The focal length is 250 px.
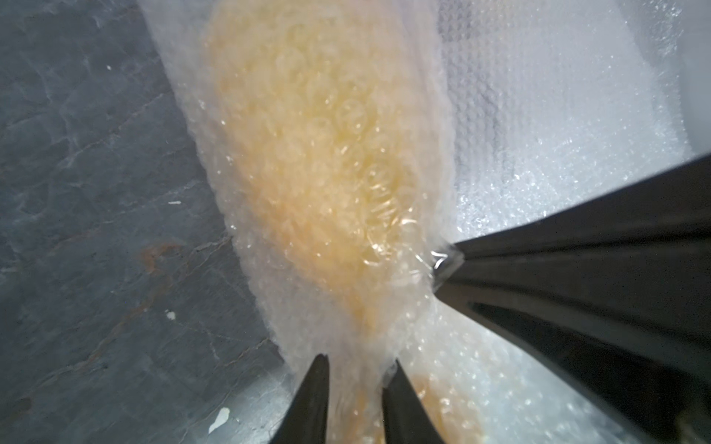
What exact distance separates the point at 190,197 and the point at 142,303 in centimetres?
5.1

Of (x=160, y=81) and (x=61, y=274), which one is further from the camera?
(x=160, y=81)

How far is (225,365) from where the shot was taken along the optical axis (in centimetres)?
12.3

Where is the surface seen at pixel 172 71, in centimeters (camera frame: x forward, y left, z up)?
(13.1, 9.6, 7.5)

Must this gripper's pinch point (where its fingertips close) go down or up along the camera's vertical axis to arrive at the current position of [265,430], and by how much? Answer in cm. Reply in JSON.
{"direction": "down", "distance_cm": 4.8}

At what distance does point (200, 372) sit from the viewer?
119 millimetres

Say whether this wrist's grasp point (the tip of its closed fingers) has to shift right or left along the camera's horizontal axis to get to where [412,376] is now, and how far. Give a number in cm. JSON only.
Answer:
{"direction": "right", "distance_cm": 3.3}

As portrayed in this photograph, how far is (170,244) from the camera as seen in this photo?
0.398 ft

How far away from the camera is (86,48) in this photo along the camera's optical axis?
120mm

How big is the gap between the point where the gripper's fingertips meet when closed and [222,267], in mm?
80

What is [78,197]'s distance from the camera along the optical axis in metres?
0.11

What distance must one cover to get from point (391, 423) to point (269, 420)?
8.8 cm

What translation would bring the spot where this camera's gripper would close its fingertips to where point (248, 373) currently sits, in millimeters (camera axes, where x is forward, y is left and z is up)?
(30, 53, -21)

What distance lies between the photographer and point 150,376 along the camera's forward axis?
112mm

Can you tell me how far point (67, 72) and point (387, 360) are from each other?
201 millimetres

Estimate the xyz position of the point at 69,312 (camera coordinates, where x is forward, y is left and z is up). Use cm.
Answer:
(10.5, 12.1, -3.6)

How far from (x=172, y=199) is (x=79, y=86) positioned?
0.06 metres

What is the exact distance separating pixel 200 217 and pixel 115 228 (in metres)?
0.04

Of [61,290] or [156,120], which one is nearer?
[61,290]

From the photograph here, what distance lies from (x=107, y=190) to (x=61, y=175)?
17 millimetres

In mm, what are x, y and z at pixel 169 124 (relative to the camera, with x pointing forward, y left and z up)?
(128, 95, 48)

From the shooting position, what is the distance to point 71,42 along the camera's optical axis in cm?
11.8

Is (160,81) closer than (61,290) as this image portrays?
No

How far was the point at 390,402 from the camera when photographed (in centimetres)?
7.2

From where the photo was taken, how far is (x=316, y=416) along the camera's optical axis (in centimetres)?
6.8
